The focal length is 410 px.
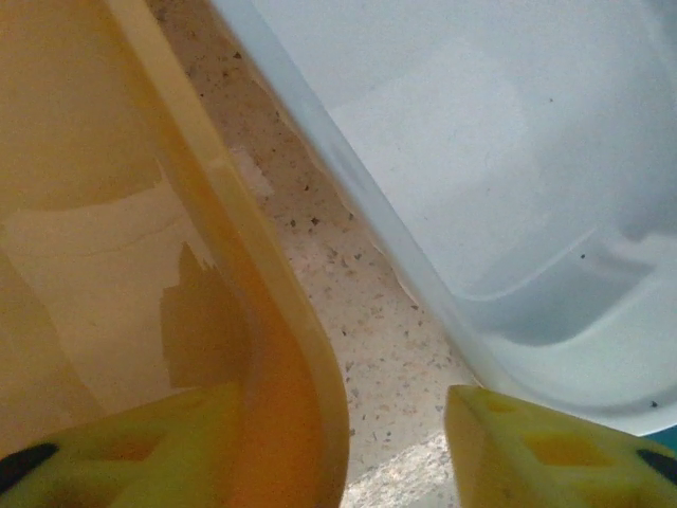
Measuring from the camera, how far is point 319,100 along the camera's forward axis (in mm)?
131

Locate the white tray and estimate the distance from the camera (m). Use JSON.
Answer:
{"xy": [476, 159], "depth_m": 0.144}

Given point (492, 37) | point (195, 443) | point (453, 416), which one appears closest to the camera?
point (195, 443)

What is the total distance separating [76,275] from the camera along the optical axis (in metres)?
0.117

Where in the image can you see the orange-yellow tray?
(264, 318)

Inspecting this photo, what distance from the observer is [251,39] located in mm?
126

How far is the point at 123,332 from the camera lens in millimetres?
120

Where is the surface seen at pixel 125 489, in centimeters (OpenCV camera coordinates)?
(-2.8, 3.1, 5.4)

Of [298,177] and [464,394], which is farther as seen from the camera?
[298,177]

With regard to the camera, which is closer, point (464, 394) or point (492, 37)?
point (464, 394)

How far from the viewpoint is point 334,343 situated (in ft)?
0.476

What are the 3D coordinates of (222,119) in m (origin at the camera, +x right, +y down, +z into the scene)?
(-0.037, -0.043, 0.131)

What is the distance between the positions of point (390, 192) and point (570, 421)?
3.43 inches

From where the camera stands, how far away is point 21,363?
11.6cm

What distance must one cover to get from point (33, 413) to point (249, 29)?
0.130 m

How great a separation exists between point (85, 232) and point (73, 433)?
67 millimetres

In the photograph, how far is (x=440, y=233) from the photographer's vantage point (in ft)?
0.470

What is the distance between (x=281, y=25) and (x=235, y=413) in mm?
112

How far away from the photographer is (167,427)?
0.070m
